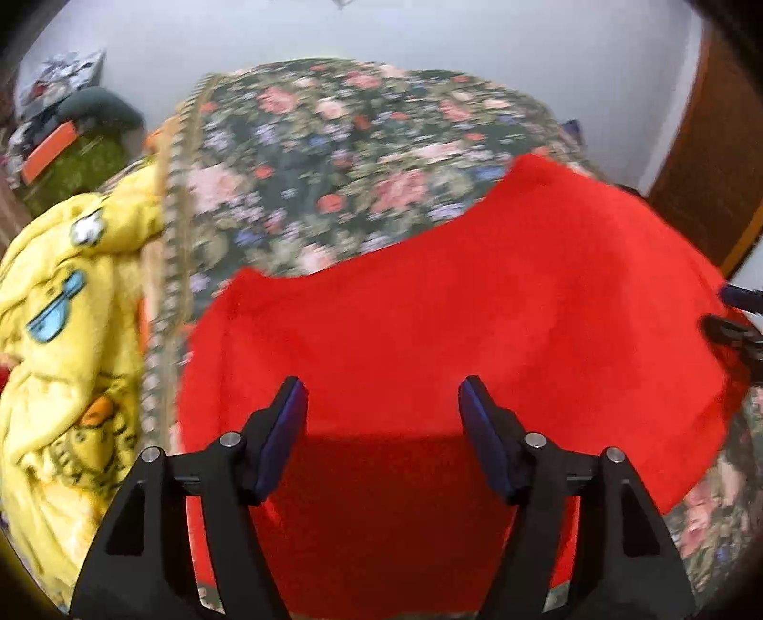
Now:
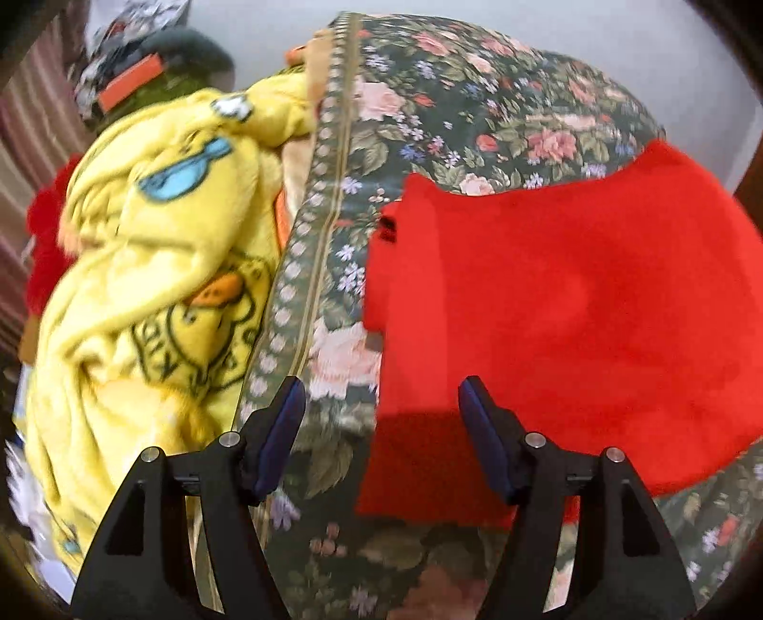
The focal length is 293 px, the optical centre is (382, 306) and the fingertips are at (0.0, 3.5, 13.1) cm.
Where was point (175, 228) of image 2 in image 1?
[56, 366]
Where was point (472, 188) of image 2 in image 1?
[308, 262]
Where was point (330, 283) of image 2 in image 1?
[179, 390]
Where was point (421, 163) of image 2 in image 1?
[259, 246]
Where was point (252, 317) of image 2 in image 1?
[128, 426]
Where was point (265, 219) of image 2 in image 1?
[127, 335]
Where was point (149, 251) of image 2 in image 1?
[46, 381]
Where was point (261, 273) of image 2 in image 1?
[126, 389]
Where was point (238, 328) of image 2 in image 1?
[118, 438]
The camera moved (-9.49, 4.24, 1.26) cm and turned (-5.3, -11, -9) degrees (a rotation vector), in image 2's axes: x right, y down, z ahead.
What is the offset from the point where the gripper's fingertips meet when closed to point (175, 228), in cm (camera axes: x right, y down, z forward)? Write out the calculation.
Same point in image 1: (56, 366)
Lens distortion: too large to triangulate
Depth ≈ 13.8 cm
Right of the camera ≈ -12.3 cm
Down from the camera ≈ -4.7 cm
Offset = (right, down, depth) − fingertips = (-12.3, -4.7, 13.8) − (0.0, 3.5, 13.1) = (-12.3, -8.2, 0.7) cm
Between the fingers? no
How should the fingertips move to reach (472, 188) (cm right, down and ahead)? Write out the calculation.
Same point in image 1: (308, 262)
Lens distortion: too large to triangulate
Depth ≈ 26.0 cm
Right of the camera ≈ 8.8 cm
Down from the camera ≈ -11.5 cm
Offset = (right, down, depth) − fingertips = (8.8, -11.5, 26.0) − (0.0, 3.5, 13.1) = (8.8, -15.0, 12.9) cm
Between the fingers? no
